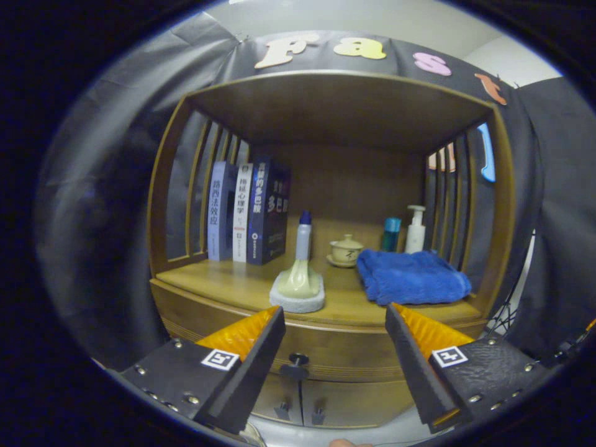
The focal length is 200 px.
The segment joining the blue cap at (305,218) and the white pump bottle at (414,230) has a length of 27.3 cm.
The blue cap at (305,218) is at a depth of 50.0 cm.
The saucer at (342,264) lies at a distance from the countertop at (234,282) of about 24.9 cm.
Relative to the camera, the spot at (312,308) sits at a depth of 23.9 cm.
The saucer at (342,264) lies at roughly 45.4 cm from the camera.
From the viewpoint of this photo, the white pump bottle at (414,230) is 44.0 cm away.
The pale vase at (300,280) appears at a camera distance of 25.7 cm.
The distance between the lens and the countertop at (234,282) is 32.7 cm.
